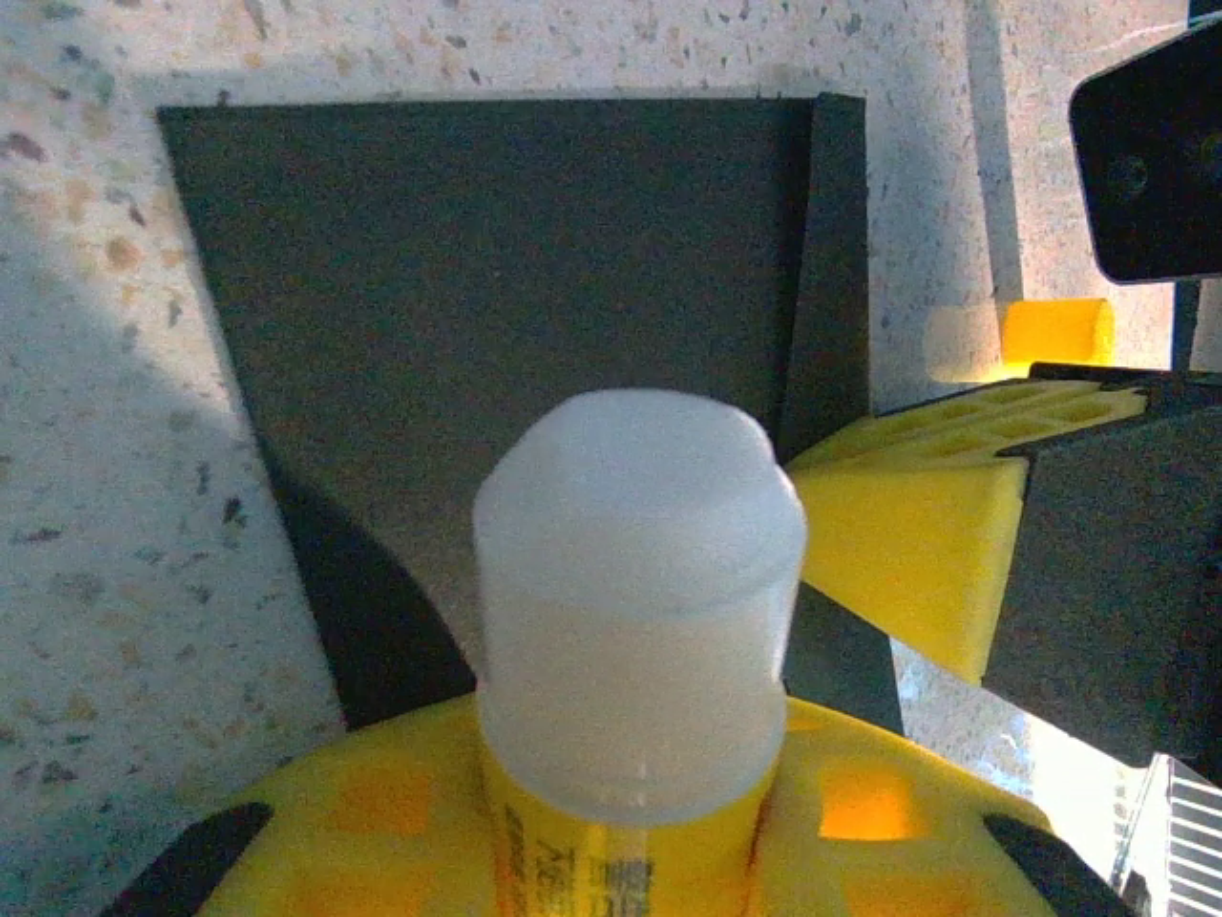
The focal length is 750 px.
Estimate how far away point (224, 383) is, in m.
0.070
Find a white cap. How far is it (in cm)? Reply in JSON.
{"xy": [642, 524], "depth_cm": 4.7}
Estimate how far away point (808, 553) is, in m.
0.125
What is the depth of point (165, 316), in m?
0.066
